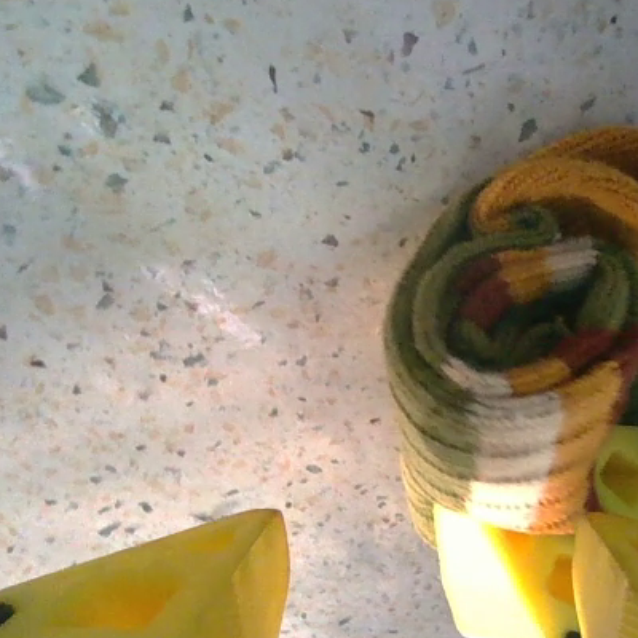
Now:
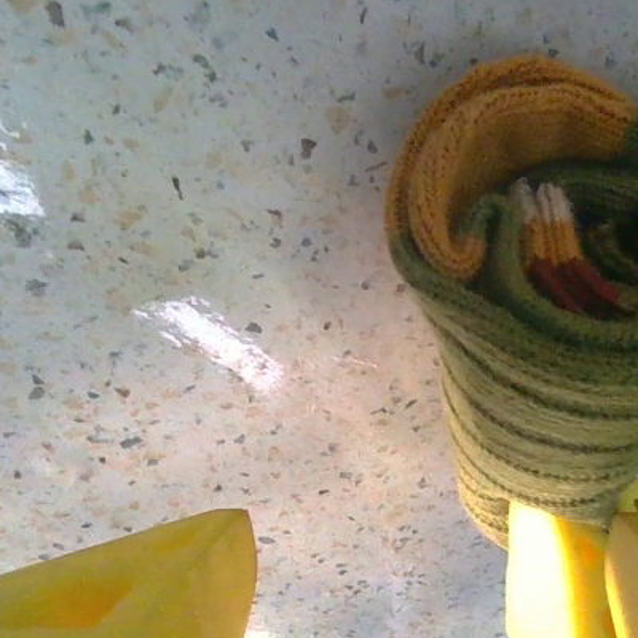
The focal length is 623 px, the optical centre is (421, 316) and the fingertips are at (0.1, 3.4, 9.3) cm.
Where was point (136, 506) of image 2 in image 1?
[191, 429]
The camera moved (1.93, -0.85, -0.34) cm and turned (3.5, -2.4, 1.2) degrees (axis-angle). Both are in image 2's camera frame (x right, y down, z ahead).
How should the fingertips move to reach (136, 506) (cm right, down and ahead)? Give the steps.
Match in image 1: (191, 429)
Lens distortion: small
With the camera's turn undone = (191, 429) rotated by (-3.5, 2.4, -1.2) degrees = (220, 471)
Disparity in x = 220 - 136 = 84 px
Pixels from centre = 220 - 421 = -201 px
Depth = (focal length · move right - pixels from centre · move ahead) / disparity = (623 · 1.93 - (-201) · (-0.34)) / 84 = (1202.39 - 68.34) / 84 = 1134.05 / 84 = 13.5 cm
Right of the camera = (x - centre x) · depth / focal length = (136 - 421) · 13.5 / 623 = -6.2 cm
Down from the camera = (y - centre y) · depth / focal length = (506 - 316) · 13.5 / 623 = 4.1 cm
Offset = (right, down, depth) - fingertips = (-6.2, 4.1, 13.5) - (0.1, 3.4, 9.3) = (-6.3, 0.7, 4.2) cm
Would closing now pinch that exact spot? no
